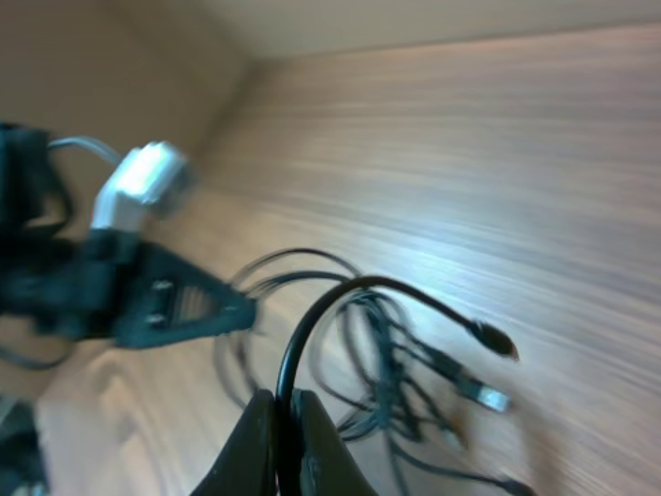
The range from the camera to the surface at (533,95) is 43.5 cm.
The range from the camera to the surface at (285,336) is 47.9 cm.
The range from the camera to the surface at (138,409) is 58.2 cm.
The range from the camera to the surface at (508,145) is 42.6 cm.
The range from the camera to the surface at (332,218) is 52.4 cm.
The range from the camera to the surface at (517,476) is 30.0 cm.
